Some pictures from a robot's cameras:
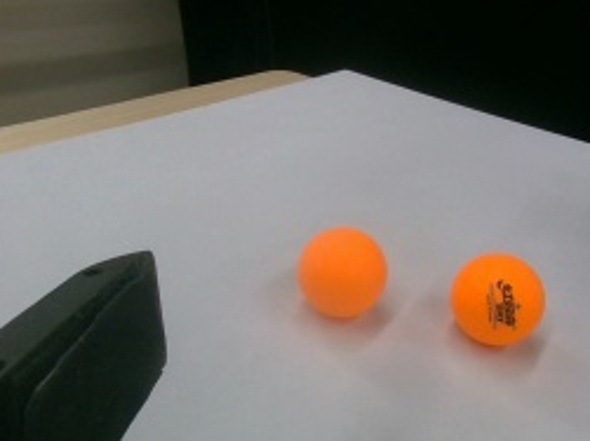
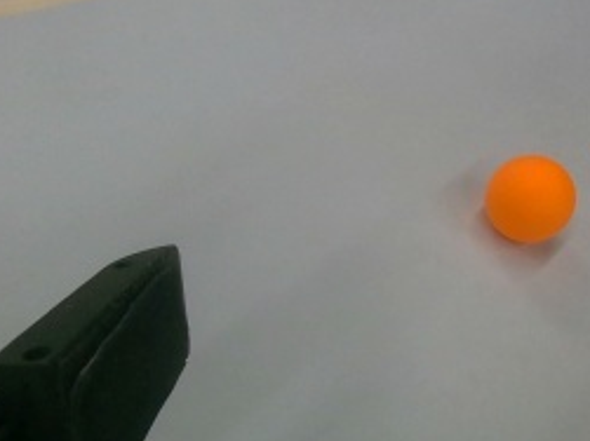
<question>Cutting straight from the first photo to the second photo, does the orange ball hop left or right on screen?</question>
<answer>right</answer>
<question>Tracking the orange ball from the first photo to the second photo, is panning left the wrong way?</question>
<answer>yes</answer>
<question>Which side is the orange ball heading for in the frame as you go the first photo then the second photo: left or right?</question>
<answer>right</answer>
